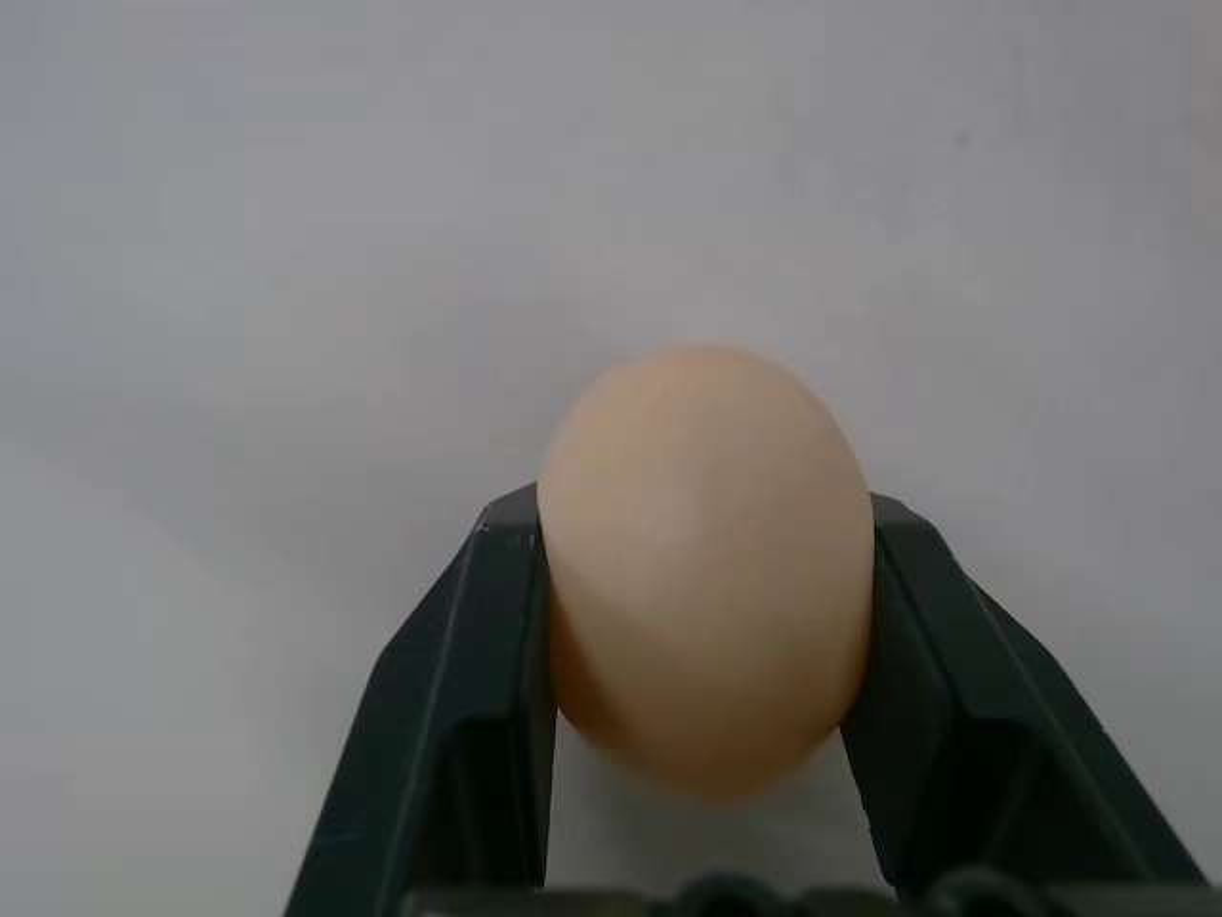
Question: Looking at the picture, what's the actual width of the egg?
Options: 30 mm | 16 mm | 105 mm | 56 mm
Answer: 30 mm

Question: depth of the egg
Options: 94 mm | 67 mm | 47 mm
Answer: 67 mm

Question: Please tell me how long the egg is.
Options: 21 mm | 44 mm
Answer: 44 mm

